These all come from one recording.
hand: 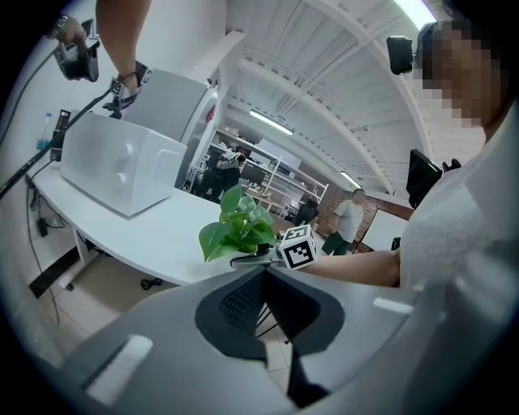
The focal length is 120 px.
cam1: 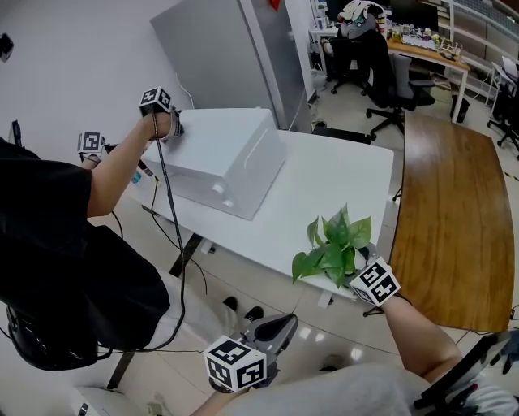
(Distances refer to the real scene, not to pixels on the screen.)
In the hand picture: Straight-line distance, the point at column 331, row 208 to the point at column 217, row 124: 5.15 m.
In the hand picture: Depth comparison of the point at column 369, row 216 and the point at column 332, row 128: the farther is the point at column 369, row 216.
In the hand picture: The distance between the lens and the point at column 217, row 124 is 2.84 m.
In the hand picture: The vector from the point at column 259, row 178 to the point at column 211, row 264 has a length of 2.88 m.
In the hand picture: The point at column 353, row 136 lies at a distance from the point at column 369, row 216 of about 2.83 m.
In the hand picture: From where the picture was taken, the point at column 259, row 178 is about 3.03 m away.
